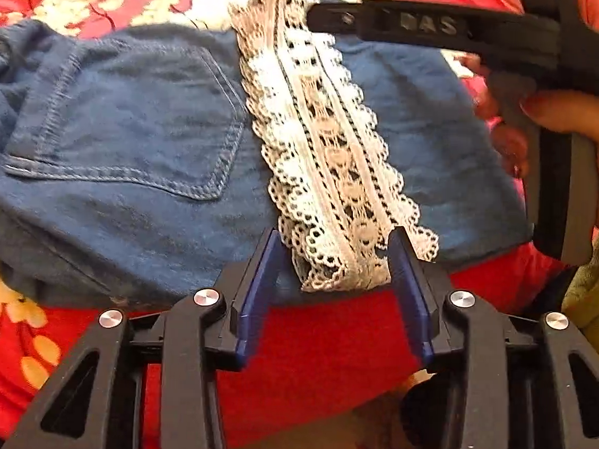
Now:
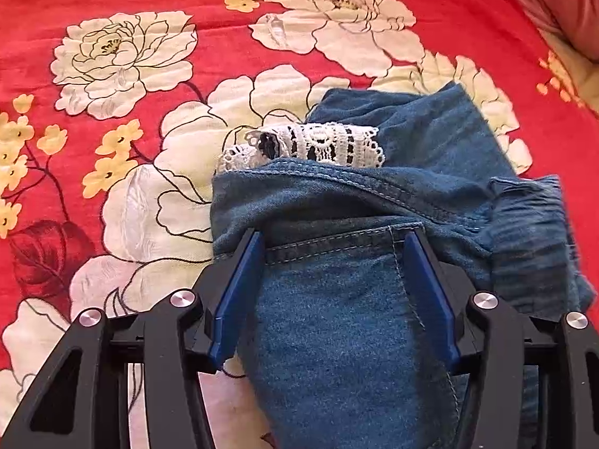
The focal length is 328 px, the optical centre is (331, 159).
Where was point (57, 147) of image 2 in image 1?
[114, 7]
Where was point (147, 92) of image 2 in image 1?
out of view
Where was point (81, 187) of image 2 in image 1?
[130, 22]
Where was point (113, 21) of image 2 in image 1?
out of view
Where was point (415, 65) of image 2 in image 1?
hidden
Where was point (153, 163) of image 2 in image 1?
[183, 14]
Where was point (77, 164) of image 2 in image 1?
[129, 13]
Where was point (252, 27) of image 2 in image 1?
out of view
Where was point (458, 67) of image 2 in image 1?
hidden
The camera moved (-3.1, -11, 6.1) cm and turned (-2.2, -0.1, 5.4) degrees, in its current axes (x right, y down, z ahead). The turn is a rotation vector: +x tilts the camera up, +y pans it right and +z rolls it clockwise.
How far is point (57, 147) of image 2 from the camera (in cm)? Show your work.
Same point in image 1: (114, 7)
Lens distortion: too large to triangulate
Depth by eye ≈ 13.8 cm
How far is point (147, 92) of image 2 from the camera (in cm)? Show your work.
Same point in image 1: out of view, so can't triangulate
Depth by eye ≈ 17.3 cm
